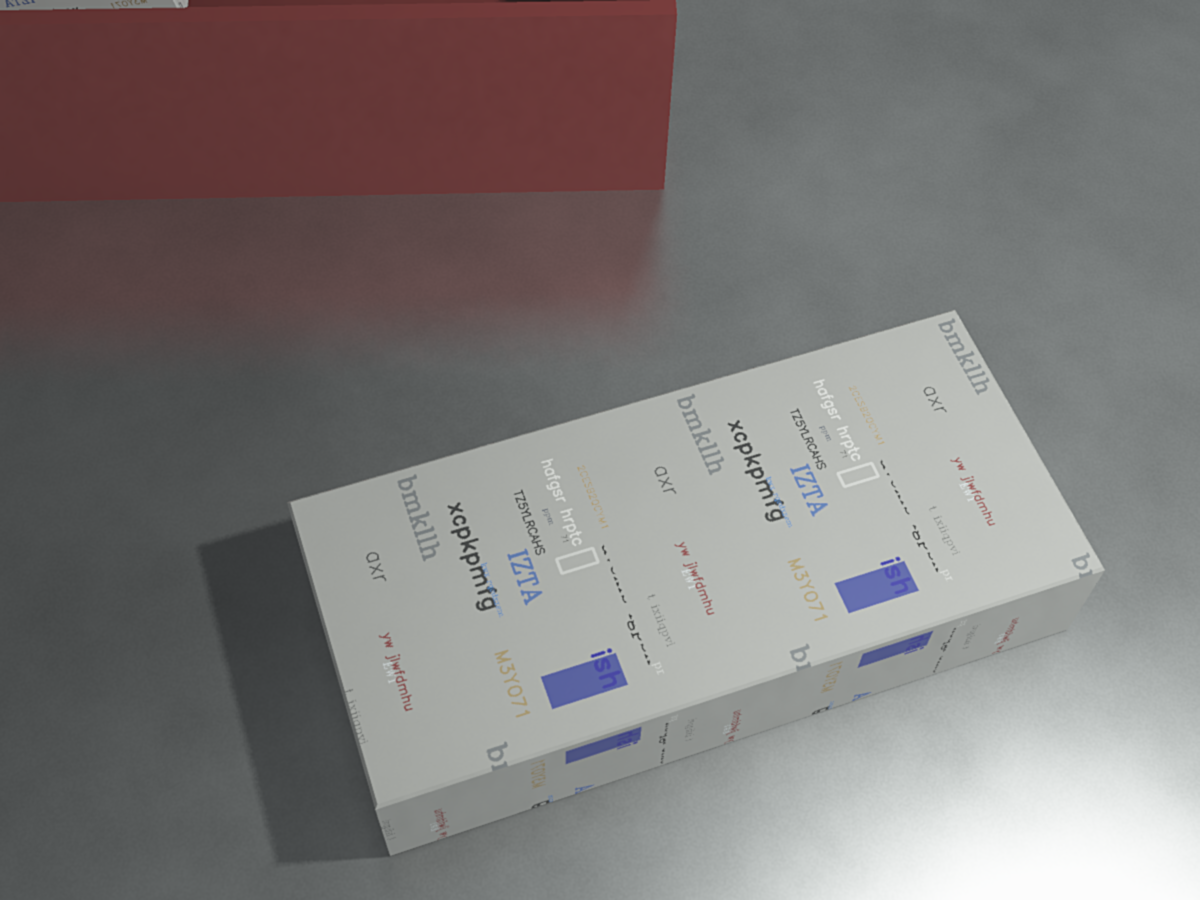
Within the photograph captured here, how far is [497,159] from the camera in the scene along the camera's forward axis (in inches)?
19.64

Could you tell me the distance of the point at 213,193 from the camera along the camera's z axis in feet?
1.665

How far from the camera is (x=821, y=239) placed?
1.655ft

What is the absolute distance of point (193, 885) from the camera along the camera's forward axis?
0.395 m

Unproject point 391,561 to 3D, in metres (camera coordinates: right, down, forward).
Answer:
(-0.052, 0.028, 0.401)

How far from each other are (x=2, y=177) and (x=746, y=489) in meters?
0.258

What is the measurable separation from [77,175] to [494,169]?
0.130 m

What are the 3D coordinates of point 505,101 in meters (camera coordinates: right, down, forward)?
(-0.028, -0.104, 0.477)

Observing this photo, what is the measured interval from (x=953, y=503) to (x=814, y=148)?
0.526 feet

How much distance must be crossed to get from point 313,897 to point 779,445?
16.5 centimetres

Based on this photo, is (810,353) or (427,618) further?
(810,353)

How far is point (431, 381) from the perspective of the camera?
1.555ft

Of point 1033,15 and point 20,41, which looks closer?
point 20,41

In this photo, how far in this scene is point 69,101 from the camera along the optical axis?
47.0cm

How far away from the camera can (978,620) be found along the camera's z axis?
0.403m

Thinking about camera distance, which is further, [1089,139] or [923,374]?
[1089,139]

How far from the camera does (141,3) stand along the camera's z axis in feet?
1.707

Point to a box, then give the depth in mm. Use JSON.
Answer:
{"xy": [683, 574], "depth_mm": 401}
